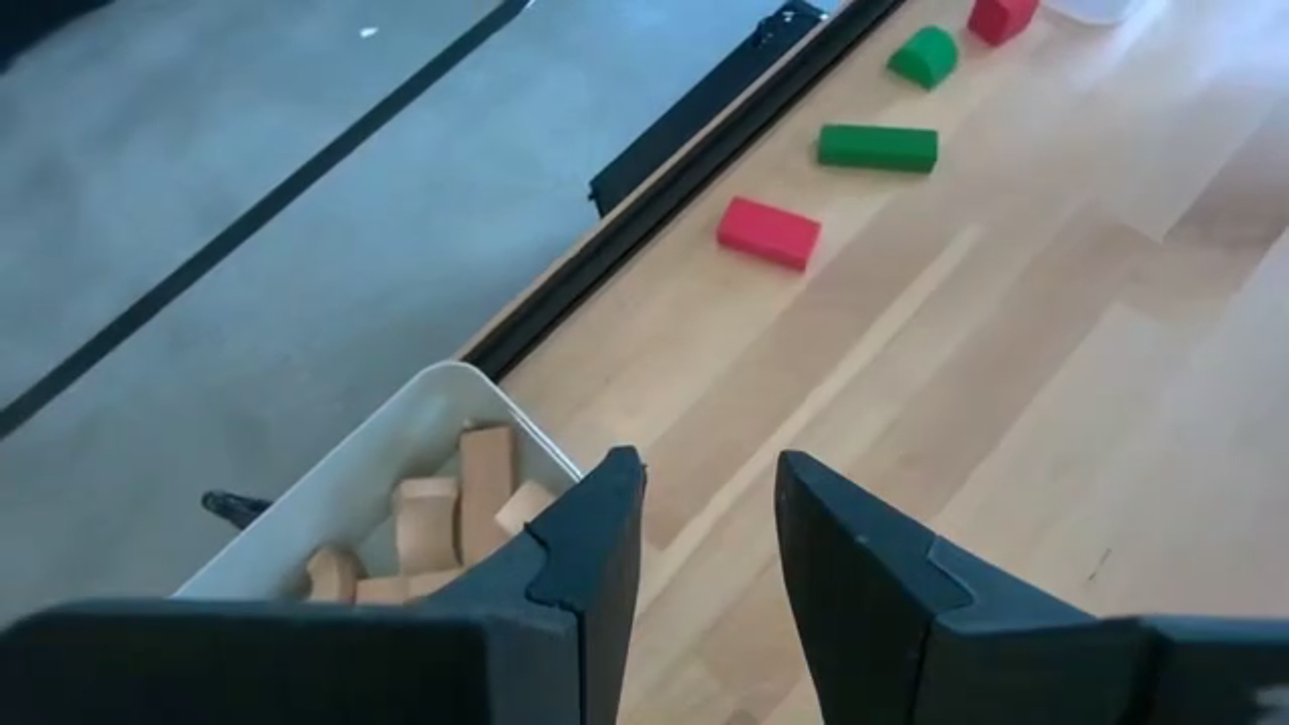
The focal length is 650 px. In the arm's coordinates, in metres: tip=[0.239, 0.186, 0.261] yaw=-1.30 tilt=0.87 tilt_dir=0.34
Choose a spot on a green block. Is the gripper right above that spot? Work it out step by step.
Green block: pixel (867, 148)
Spot straight below the gripper: (718, 657)
Offset right in the picture ≈ 0.115 m
Offset up in the picture ≈ 0.301 m
Picture right, in the arm's axes = (cos(yaw), sin(yaw)) = (cos(-1.30), sin(-1.30)) = (0.267, -0.964)
Picture up, in the arm's axes = (-sin(yaw), cos(yaw)) = (0.964, 0.267)
Move = offset right × picture right + offset up × picture up = 0.115 × (0.267, -0.964) + 0.301 × (0.964, 0.267) = (0.321, -0.030) m
Target = tip + move = (0.239, 0.186) + (0.321, -0.030) = (0.560, 0.156) m
Distance to move = √(0.321² + (-0.030)²) = 0.322 m
Lined up (within 0.02 m)? 0.322 ≥ 0.02, so no
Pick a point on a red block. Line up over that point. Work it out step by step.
Red block: pixel (762, 230)
Spot straight below the gripper: (718, 657)
Offset right in the picture ≈ 0.041 m
Offset up in the picture ≈ 0.245 m
Picture right, in the arm's axes = (cos(yaw), sin(yaw)) = (cos(-1.30), sin(-1.30)) = (0.267, -0.964)
Picture up, in the arm's axes = (-sin(yaw), cos(yaw)) = (0.964, 0.267)
Move = offset right × picture right + offset up × picture up = 0.041 × (0.267, -0.964) + 0.245 × (0.964, 0.267) = (0.247, 0.026) m
Target = tip + move = (0.239, 0.186) + (0.247, 0.026) = (0.486, 0.212) m
Distance to move = √(0.247² + 0.026²) = 0.248 m
Already lined up (within 0.02 m)? 0.248 ≥ 0.02, so no
